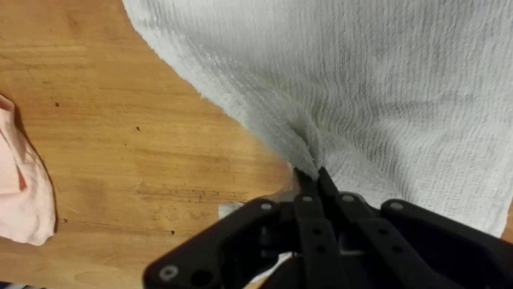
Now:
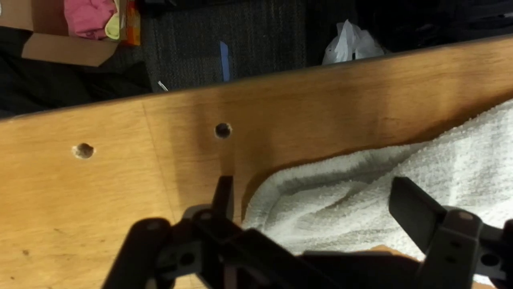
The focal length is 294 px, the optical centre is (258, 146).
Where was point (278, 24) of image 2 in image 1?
out of view
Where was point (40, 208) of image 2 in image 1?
out of view
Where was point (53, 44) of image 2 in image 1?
out of view
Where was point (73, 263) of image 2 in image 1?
out of view
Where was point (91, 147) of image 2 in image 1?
out of view
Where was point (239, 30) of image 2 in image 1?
out of view
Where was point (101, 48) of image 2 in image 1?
out of view
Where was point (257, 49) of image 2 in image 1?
out of view
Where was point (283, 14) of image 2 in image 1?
out of view
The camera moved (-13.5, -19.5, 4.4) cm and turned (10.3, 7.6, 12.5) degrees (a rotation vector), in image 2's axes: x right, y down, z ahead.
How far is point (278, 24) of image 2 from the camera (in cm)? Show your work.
In image 1: out of view, so can't triangulate
Depth ≈ 100.0 cm
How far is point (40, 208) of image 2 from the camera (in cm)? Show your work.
In image 1: out of view, so can't triangulate
Depth ≈ 18.0 cm
